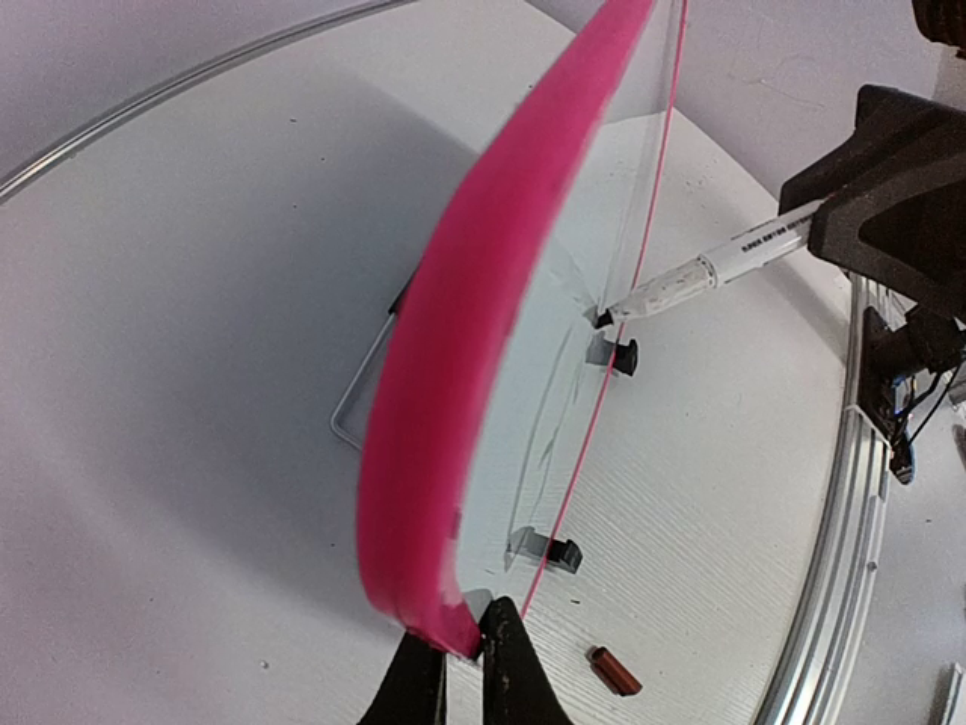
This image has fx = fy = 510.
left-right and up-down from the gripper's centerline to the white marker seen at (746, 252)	Right: 70 mm, then up: 60 mm.
